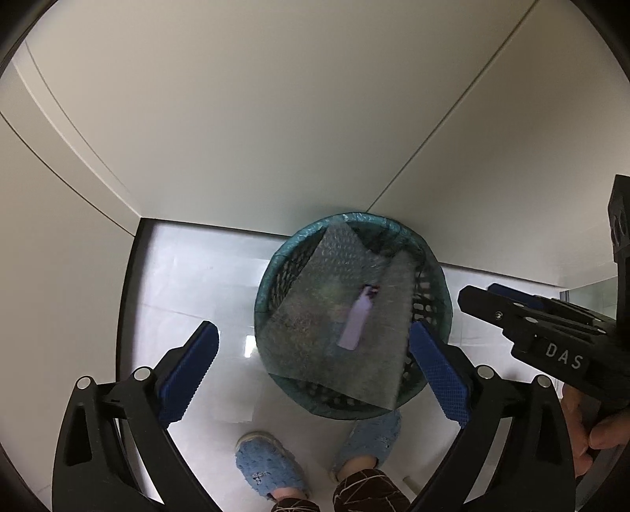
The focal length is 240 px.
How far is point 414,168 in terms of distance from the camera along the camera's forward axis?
0.235 meters

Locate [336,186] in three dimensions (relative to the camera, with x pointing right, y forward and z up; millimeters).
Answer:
(30, 299, 92)

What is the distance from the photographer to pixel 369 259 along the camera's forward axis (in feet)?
1.327

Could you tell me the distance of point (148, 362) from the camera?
0.456m

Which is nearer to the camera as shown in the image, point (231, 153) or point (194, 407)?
point (231, 153)

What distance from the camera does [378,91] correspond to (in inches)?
5.92

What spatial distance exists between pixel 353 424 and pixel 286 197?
54.8cm

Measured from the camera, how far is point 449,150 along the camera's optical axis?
0.194 metres

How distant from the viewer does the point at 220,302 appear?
0.525 m

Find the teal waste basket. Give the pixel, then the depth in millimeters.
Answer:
(264, 292), 323 millimeters

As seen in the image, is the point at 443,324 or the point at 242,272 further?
the point at 242,272

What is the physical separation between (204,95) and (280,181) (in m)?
0.155

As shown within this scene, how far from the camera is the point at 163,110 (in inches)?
6.76

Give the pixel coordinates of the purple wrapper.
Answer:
[356,321]

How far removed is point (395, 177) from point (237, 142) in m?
0.182

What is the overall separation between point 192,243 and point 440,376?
0.588 meters

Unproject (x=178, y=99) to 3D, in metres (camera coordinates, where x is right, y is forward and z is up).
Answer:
(-0.123, 0.162, 0.147)

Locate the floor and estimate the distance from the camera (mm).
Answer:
(189,276), 526 mm

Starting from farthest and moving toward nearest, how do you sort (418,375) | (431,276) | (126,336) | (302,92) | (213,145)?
(126,336) → (431,276) → (418,375) → (213,145) → (302,92)

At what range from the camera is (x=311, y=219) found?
1.331ft
